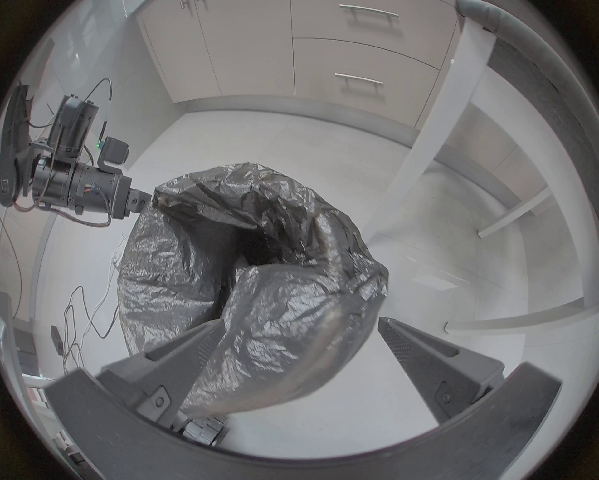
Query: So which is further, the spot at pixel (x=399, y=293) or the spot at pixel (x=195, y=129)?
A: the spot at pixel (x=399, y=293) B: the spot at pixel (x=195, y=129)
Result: B: the spot at pixel (x=195, y=129)
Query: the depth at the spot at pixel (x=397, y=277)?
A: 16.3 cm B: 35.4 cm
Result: B: 35.4 cm
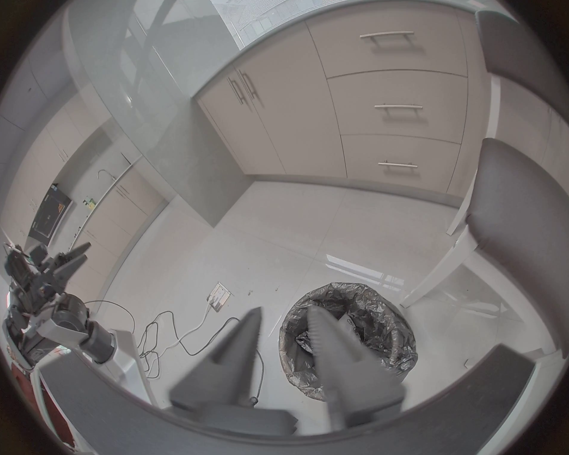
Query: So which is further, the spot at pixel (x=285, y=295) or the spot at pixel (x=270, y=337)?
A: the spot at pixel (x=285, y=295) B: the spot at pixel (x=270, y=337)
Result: A: the spot at pixel (x=285, y=295)
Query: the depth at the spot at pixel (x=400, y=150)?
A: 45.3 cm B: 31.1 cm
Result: A: 45.3 cm
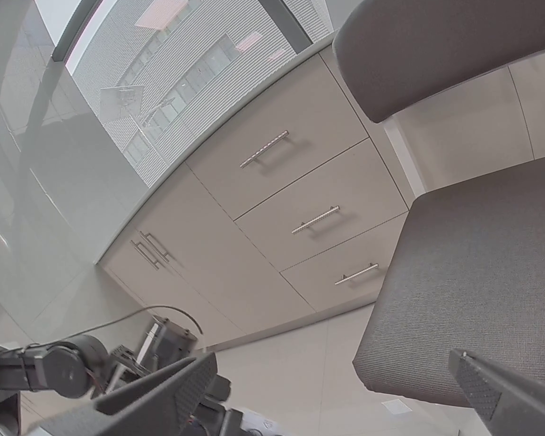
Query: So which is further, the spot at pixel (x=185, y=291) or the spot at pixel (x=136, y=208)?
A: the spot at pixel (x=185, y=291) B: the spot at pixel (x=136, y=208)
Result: A: the spot at pixel (x=185, y=291)
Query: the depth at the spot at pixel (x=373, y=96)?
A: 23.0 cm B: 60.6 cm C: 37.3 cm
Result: C: 37.3 cm
